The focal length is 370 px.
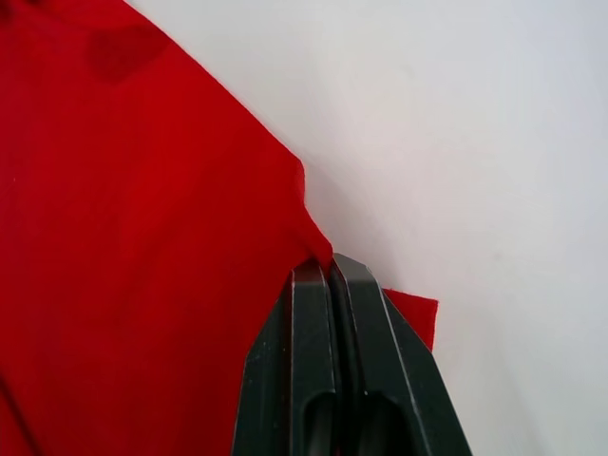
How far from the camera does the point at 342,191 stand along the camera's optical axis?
0.12 metres

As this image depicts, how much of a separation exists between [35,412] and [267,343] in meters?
0.10

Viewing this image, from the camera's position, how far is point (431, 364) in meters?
0.06

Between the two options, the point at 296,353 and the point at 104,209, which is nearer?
the point at 296,353

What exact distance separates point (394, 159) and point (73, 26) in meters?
0.13

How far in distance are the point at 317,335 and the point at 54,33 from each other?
0.15 m

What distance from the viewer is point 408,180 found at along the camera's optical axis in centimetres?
11.8

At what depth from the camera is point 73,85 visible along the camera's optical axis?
13.2 cm

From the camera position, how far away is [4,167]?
0.13 metres

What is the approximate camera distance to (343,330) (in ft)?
0.22

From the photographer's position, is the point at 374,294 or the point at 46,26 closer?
the point at 374,294

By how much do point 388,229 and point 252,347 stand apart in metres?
0.07

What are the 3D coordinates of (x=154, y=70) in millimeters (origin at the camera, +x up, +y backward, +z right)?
(54, -128, -52)

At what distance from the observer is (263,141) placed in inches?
4.46

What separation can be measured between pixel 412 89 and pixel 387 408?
0.340ft

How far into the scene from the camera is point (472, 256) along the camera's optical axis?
11.0cm

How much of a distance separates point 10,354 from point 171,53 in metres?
0.11

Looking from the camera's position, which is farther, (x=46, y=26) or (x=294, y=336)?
(x=46, y=26)

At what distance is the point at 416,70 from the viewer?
0.13 metres

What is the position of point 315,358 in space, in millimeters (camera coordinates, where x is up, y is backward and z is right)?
(-22, -60, 2)

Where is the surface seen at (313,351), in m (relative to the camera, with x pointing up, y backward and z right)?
(-0.021, -0.061, 0.002)
